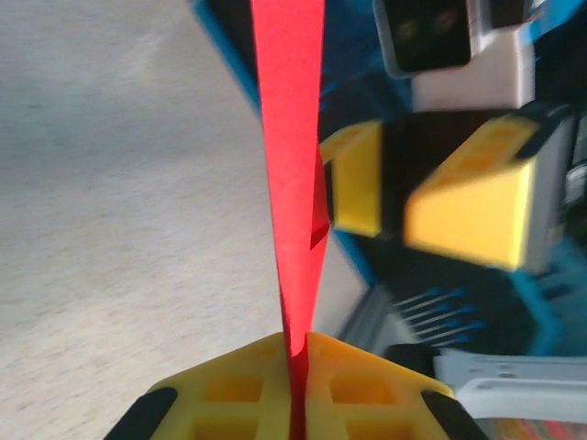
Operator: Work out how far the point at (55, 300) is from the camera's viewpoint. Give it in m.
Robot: 0.287 meters
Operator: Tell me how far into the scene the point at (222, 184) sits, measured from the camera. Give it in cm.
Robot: 51.3 centimeters
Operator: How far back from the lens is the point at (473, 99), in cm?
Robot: 16.3 centimeters
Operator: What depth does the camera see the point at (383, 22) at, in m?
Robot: 0.170 meters
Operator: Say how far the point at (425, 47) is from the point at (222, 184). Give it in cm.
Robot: 38.6 centimeters
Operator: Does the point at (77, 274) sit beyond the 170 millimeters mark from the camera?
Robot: yes
